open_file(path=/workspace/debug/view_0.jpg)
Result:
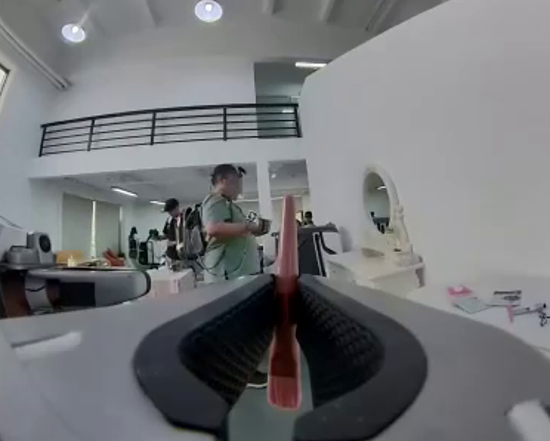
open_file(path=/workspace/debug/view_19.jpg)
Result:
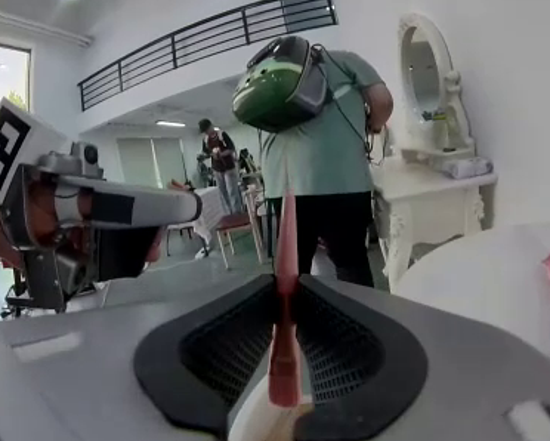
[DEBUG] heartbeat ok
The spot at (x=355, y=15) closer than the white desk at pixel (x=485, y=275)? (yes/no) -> No.
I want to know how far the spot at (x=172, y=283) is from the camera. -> Roughly 2.00 m.
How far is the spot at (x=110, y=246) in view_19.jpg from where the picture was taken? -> Roughly 0.18 m.
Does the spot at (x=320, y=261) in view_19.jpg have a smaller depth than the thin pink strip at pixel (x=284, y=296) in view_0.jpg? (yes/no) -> No.
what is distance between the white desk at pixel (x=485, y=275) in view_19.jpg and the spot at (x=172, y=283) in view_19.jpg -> Roughly 2.20 m.
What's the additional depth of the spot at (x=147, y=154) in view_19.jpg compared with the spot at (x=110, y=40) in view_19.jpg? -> Roughly 3.23 m.
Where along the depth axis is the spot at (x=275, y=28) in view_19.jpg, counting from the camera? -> Roughly 2.88 m.
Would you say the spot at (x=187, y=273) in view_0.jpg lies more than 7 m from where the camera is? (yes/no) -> No.
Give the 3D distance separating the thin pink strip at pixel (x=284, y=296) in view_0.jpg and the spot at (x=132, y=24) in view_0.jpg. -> Roughly 6.77 m.
